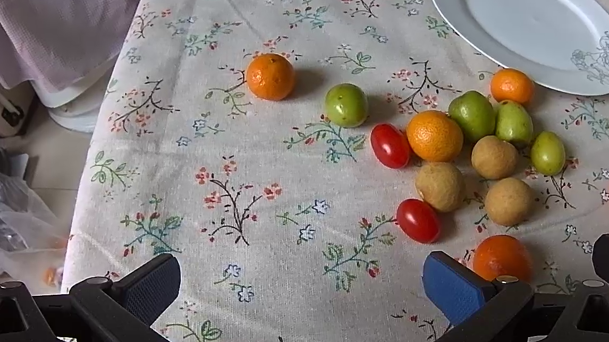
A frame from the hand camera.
Q: Can I get the width of the orange at x=436, y=138 in inches?
A: The orange at x=436, y=138: about 1.4 inches.
Q: Can I get the width of the tomato at x=391, y=148 in inches?
A: The tomato at x=391, y=148: about 0.8 inches.
Q: The white plate and the orange at x=436, y=138: which one is nearer to the camera?
A: The orange is closer to the camera.
Q: Work out how far the tomato at x=391, y=148 is from the camera's viewpoint. Give it in inches.
A: Somewhere near 9.0 inches.
Q: How far is it from the tomato at x=391, y=148 over to the white plate at x=515, y=11 in inches?
A: It's about 8.2 inches.
